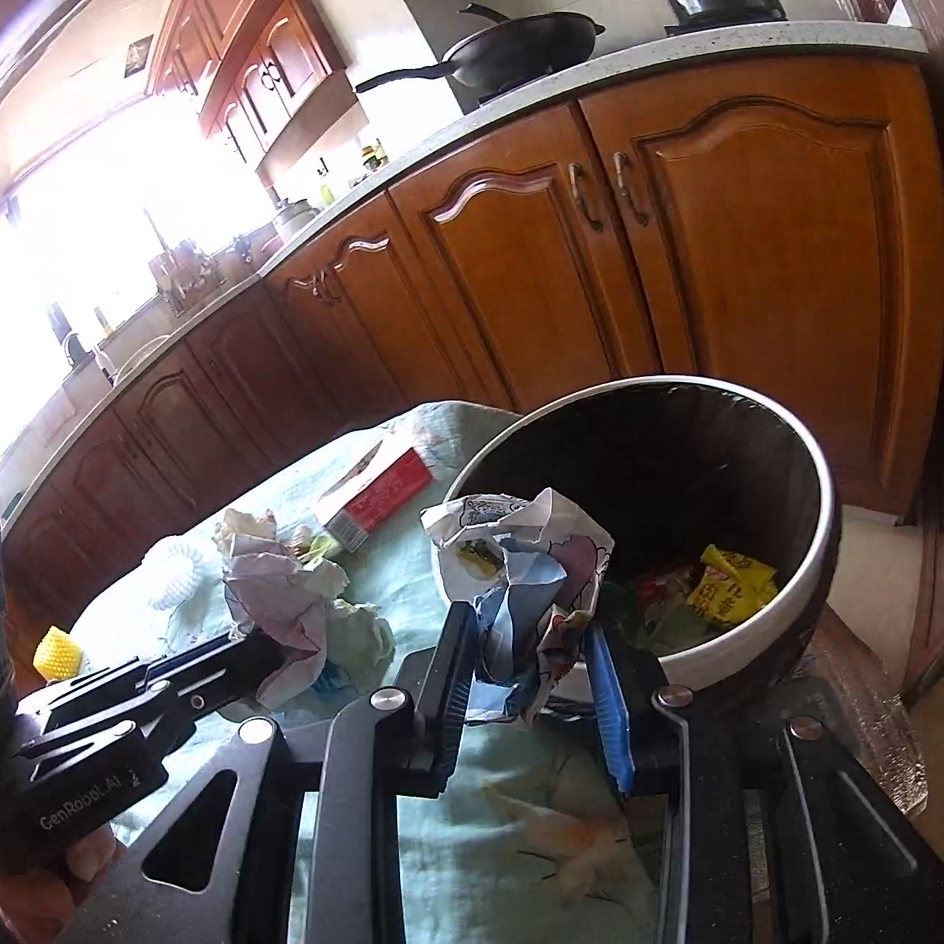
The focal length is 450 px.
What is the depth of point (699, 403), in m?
0.251
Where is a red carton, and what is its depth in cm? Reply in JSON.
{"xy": [393, 473], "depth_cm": 29.0}
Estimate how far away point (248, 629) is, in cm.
16.1
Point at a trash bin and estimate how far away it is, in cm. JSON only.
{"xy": [680, 467], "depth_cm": 28.5}
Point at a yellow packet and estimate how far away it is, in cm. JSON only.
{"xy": [735, 584], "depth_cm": 23.6}
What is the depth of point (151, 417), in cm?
100.1
